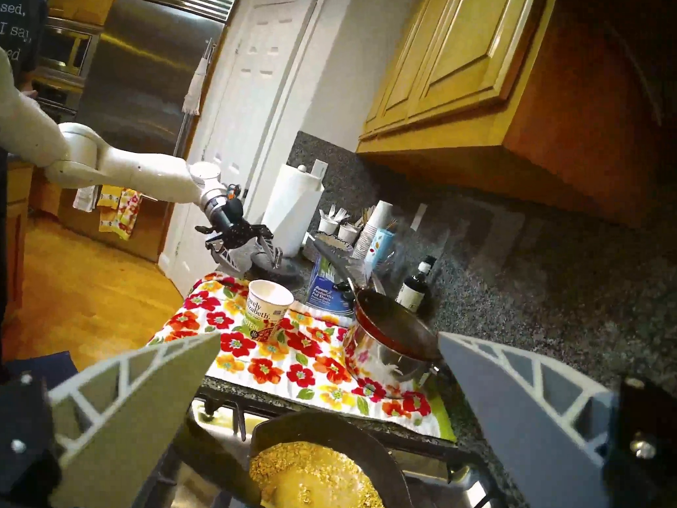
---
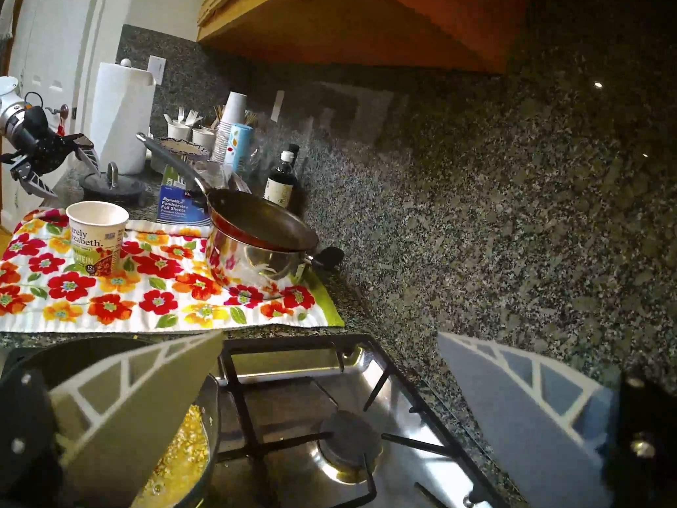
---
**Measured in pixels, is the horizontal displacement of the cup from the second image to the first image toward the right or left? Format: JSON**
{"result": "right"}

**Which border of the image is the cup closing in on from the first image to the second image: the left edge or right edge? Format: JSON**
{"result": "left edge"}

